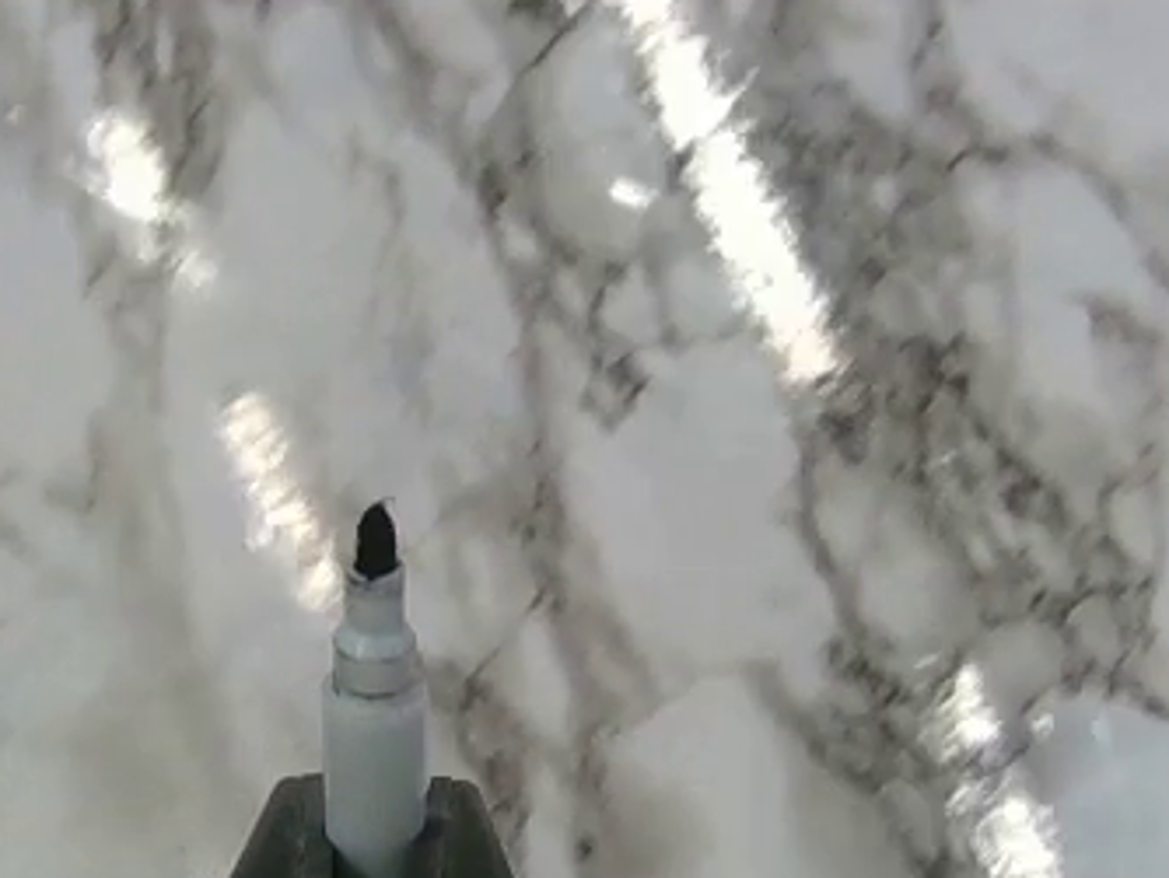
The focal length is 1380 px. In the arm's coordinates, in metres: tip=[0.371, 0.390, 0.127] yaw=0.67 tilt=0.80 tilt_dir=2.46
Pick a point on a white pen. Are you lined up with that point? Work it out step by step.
White pen: pixel (379, 701)
Going straight down, the gripper lands at: (541, 684)
Error right in the image ≈ 0.009 m, after correcting for the viewing angle (in raw pixels, the point is left of the landing spot)
Error up in the image ≈ 0.017 m
Image right, in the arm's axes = (cos(yaw), sin(yaw)) = (cos(0.67), sin(0.67)) = (0.784, 0.621)
Image up, in the arm's axes = (-sin(yaw), cos(yaw)) = (-0.621, 0.784)
Move = error right × image right + error up × image up = 0.009 × (0.784, 0.621) + 0.017 × (-0.621, 0.784) = (-0.004, 0.019) m
Target = tip + move = (0.371, 0.390) + (-0.004, 0.019) = (0.367, 0.409) m
Distance to move = √((-0.004)² + 0.019²) = 0.019 m
Lined up (within 0.02 m)? 0.019 < 0.02, so yes
